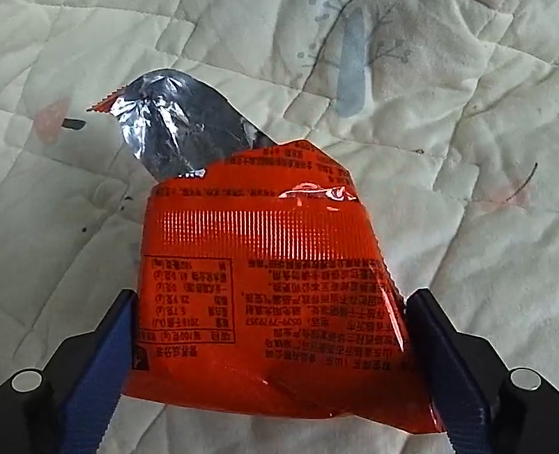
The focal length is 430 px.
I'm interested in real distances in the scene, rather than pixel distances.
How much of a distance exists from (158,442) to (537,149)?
17.9 centimetres

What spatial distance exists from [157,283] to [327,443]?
6.9cm

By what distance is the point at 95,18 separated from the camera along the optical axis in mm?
178

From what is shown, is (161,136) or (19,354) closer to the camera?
(161,136)

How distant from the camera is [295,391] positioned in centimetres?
10.4

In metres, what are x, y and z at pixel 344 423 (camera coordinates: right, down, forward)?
(0.020, 0.060, 0.120)

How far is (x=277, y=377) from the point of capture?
4.12 inches

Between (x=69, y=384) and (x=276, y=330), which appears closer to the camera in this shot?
(x=69, y=384)

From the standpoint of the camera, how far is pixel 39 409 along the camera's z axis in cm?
6.4

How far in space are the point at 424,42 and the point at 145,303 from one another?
0.143 m

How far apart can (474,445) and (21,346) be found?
6.72 inches

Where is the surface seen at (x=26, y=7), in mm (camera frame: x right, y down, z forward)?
(-124, -104, 161)

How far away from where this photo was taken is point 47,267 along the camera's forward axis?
172mm

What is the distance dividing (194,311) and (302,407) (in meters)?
0.038

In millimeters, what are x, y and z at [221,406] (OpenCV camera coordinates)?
(-15, 48, 106)

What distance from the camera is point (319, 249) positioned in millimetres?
108

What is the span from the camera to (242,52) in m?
0.180

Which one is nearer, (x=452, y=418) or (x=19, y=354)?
(x=452, y=418)

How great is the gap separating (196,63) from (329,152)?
7.5 centimetres

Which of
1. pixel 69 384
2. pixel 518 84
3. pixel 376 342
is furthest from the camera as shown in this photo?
pixel 518 84

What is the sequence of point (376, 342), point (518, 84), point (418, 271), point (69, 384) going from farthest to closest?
1. point (518, 84)
2. point (418, 271)
3. point (376, 342)
4. point (69, 384)

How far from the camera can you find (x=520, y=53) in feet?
0.518

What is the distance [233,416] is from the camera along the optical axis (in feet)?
0.419
